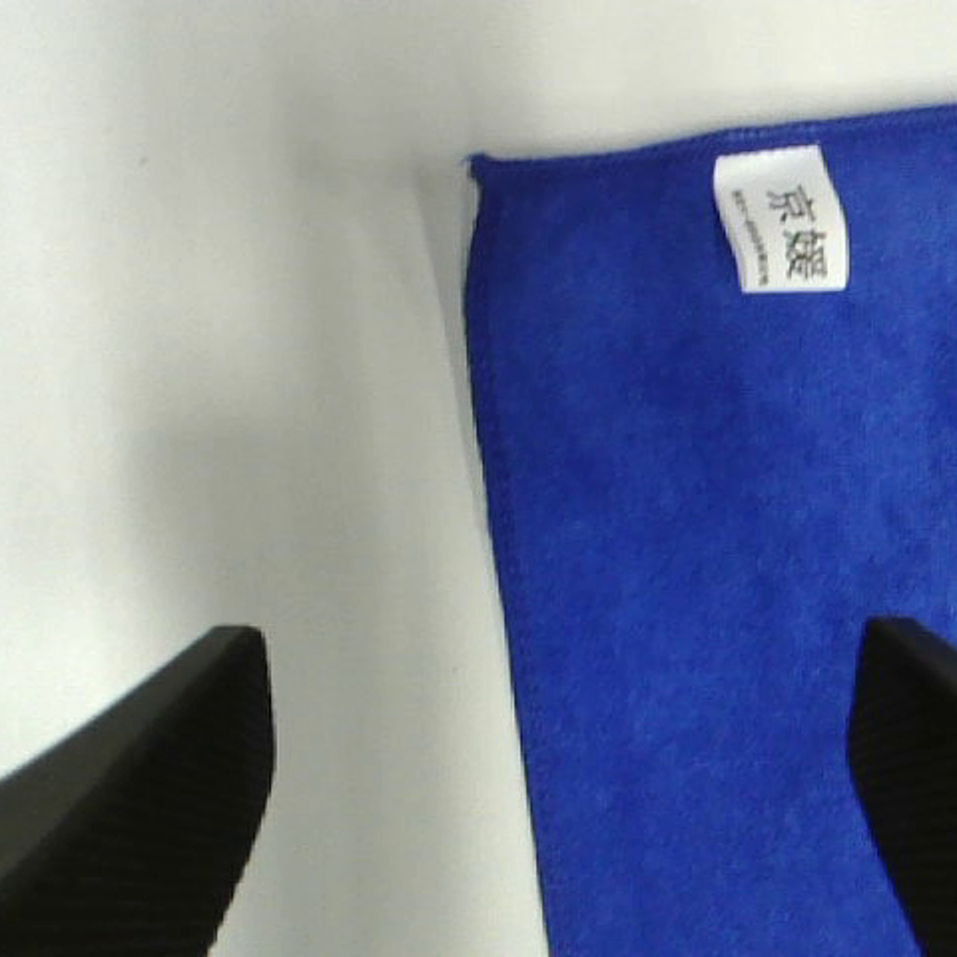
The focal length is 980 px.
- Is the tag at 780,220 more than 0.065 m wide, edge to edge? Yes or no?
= No
